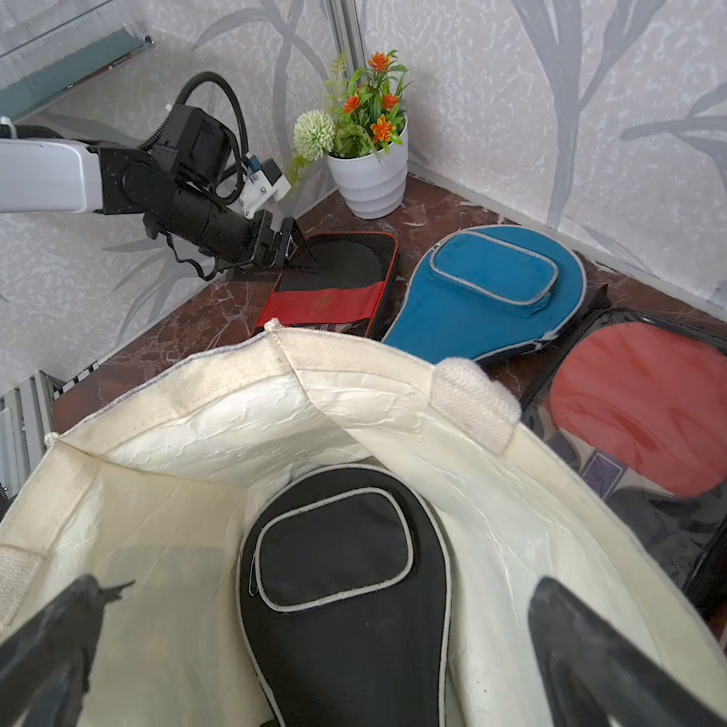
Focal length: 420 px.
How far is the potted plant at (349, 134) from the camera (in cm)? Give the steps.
True size ≈ 16.1 cm
Edge pixels: (294, 134), (406, 134)
Size in pixels = 406 − 294 = 112 px
Depth = focal length × true size ÷ size in pixels = 420 × 16.1 ÷ 112 = 60.4 cm
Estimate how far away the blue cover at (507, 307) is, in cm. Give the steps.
True size ≈ 18.6 cm
Edge pixels: (416, 267), (559, 331)
Size in pixels = √((559 − 416)² + (331 − 267)²) = 157 px
Depth = focal length × true size ÷ size in pixels = 420 × 18.6 ÷ 157 = 49.8 cm
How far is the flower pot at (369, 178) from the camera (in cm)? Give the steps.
True size ≈ 10.5 cm
Edge pixels: (340, 192), (407, 166)
Size in pixels = √((407 − 340)² + (192 − 166)²) = 72 px
Depth = focal length × true size ÷ size in pixels = 420 × 10.5 ÷ 72 = 61.2 cm
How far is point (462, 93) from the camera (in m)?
0.592
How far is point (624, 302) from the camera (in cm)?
48.2
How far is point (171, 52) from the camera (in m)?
0.599
